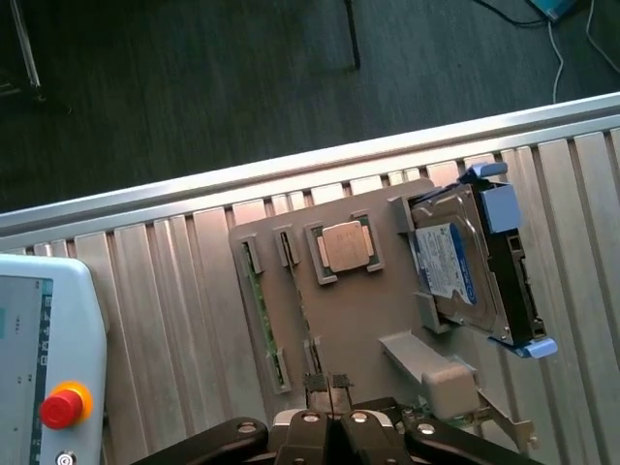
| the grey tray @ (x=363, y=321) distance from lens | 37.1 centimetres |
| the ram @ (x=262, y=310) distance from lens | 35.1 centimetres |
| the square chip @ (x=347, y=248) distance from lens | 36.0 centimetres |
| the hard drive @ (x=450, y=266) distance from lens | 28.5 centimetres |
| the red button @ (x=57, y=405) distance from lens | 31.0 centimetres |
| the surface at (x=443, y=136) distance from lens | 39.0 centimetres |
